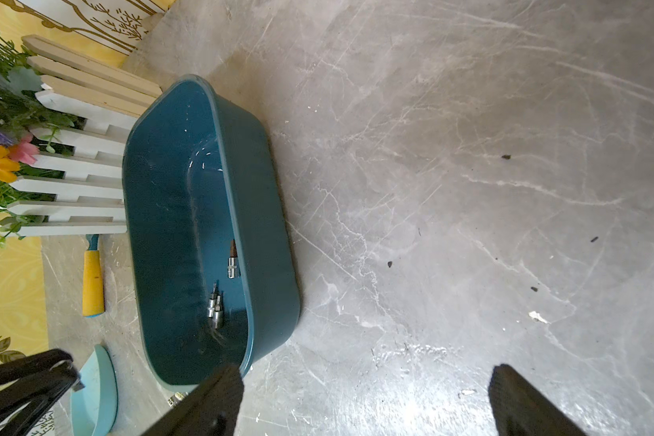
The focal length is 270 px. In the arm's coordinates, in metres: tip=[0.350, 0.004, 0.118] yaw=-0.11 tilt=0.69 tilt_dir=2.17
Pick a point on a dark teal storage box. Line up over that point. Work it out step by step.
Dark teal storage box: pixel (200, 189)
Spot straight below the gripper: (435, 307)
Offset right in the image ≈ -0.276 m
Offset up in the image ≈ 0.099 m
Image right, in the arm's axes = (cos(yaw), sin(yaw)) = (cos(-0.11), sin(-0.11)) = (0.994, -0.110)
Image up, in the arm's axes = (-sin(yaw), cos(yaw)) = (0.110, 0.994)
Move = offset right × image right + offset up × image up = -0.276 × (0.994, -0.110) + 0.099 × (0.110, 0.994) = (-0.263, 0.129) m
New position = tip + move = (0.350, 0.004) + (-0.263, 0.129) = (0.087, 0.133) m
Distance to move = √((-0.263)² + 0.129²) = 0.293 m
Lined up before the move (within 0.02 m)? 0.293 ≥ 0.02, so no
